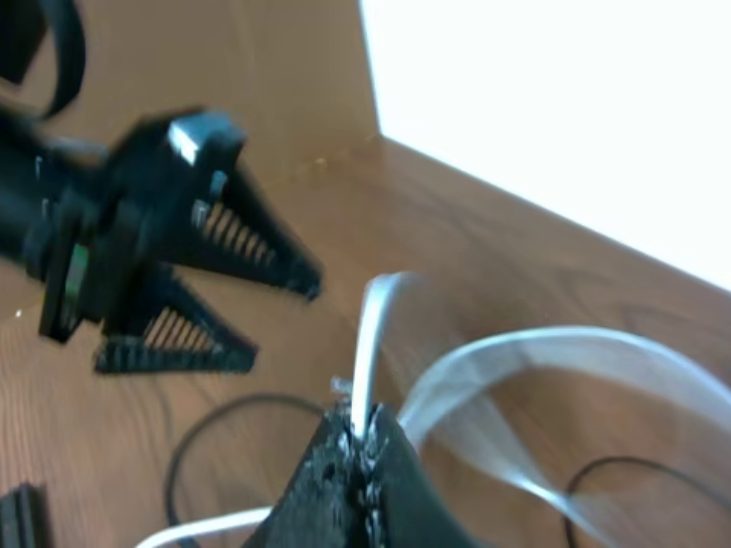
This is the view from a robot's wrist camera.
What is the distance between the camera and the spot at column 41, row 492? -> Close to 523 millimetres.
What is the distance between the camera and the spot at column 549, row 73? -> Close to 652 millimetres.
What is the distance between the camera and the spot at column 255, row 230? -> Close to 212 millimetres.
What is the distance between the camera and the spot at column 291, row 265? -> Close to 207 millimetres.
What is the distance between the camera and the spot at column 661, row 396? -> Close to 493 millimetres.
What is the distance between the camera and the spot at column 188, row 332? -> Close to 257 millimetres.
